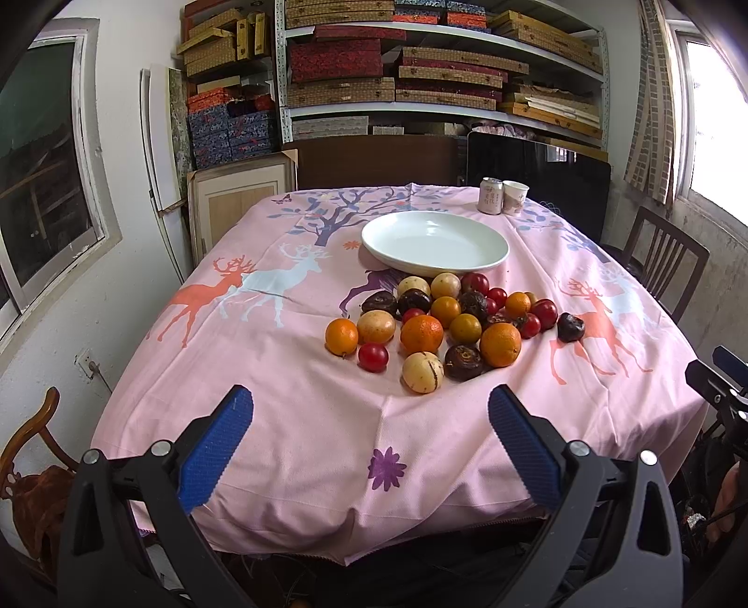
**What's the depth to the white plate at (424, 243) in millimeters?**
roughly 520 mm

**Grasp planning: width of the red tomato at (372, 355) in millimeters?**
roughly 31 mm

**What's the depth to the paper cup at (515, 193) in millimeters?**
roughly 640 mm

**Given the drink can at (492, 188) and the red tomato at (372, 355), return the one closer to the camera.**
the red tomato

